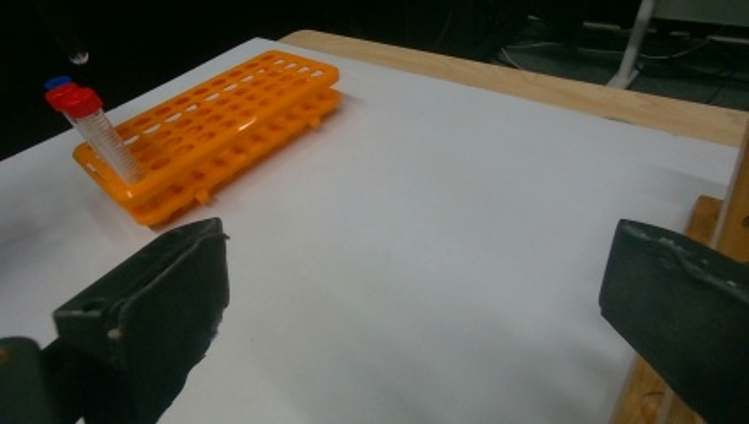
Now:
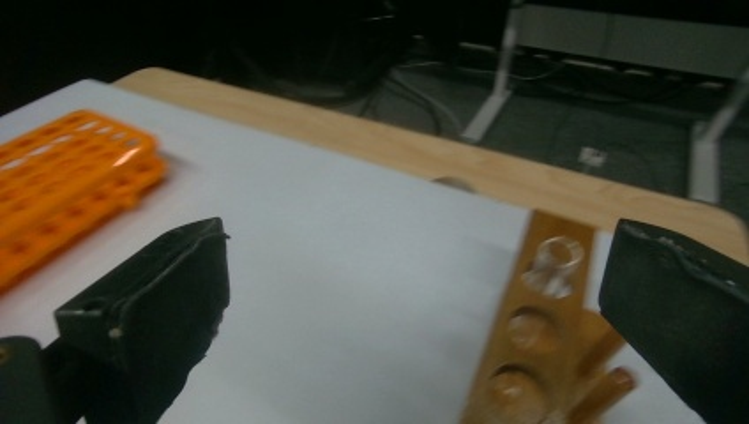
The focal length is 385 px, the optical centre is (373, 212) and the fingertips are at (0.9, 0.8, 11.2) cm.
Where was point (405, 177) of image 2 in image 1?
[568, 112]
